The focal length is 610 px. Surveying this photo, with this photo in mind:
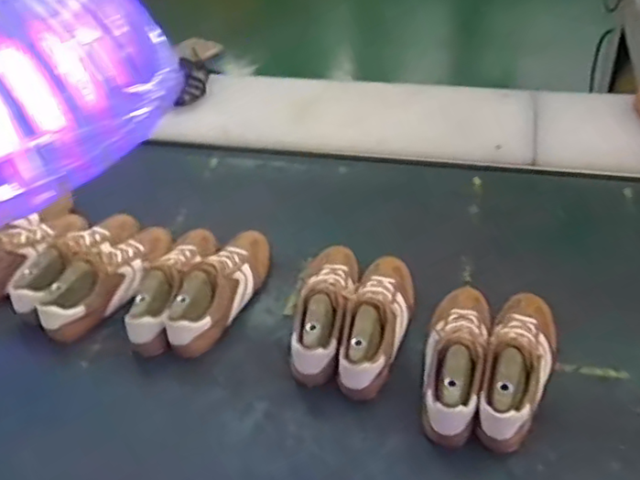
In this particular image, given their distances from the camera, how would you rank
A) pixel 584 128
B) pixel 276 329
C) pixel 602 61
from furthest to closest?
pixel 602 61, pixel 584 128, pixel 276 329

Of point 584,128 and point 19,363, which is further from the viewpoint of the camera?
point 584,128

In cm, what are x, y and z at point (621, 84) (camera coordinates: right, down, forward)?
(97.4, -50.2, 194.2)

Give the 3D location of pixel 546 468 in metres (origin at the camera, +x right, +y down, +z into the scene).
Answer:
(0.274, 0.277, 0.732)

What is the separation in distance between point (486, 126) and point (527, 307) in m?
0.424

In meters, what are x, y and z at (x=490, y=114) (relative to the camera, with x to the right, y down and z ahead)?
(0.323, -0.237, 1.152)

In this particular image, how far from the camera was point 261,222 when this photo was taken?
130.4 cm

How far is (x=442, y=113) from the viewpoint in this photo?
1177 millimetres

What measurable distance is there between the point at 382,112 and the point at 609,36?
3.985 feet

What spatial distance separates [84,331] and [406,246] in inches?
23.44

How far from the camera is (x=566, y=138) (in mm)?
1215

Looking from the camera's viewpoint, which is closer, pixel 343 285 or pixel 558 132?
pixel 343 285

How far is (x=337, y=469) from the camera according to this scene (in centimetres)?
75.7

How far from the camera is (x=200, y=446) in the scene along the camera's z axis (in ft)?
2.633

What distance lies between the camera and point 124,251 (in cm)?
102.9

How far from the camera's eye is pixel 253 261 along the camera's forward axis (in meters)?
1.015

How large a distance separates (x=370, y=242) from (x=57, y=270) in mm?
576

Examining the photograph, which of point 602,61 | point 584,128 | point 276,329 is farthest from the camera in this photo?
point 602,61

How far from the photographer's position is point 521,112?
3.960 ft

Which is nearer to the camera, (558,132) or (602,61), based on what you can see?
(558,132)

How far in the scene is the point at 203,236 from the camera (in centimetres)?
106.5

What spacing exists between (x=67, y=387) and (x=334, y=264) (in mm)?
429

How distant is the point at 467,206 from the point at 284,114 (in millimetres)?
472
